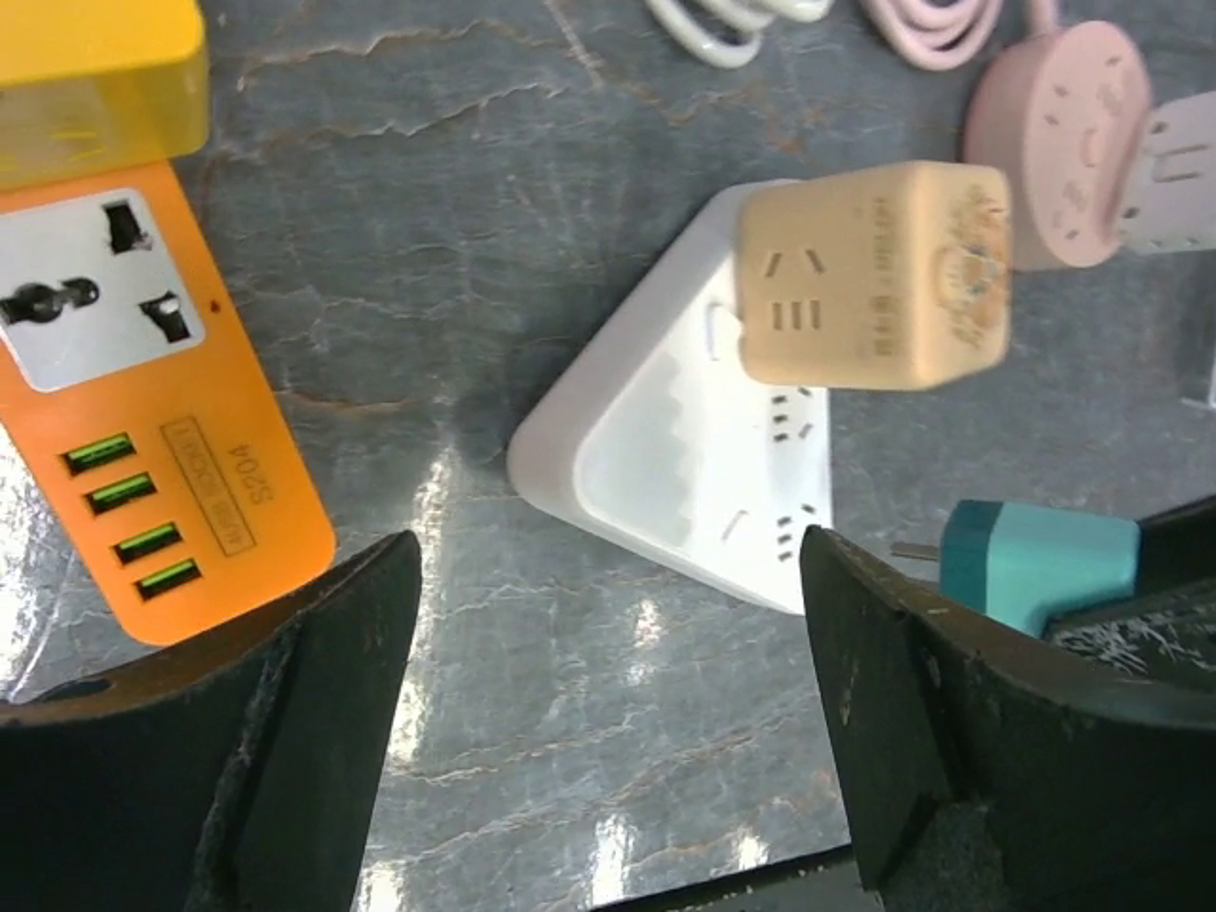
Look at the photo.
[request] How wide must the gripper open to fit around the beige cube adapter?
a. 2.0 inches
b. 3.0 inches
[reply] b. 3.0 inches
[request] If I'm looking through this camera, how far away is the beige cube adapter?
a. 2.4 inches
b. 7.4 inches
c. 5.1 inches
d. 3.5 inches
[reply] b. 7.4 inches
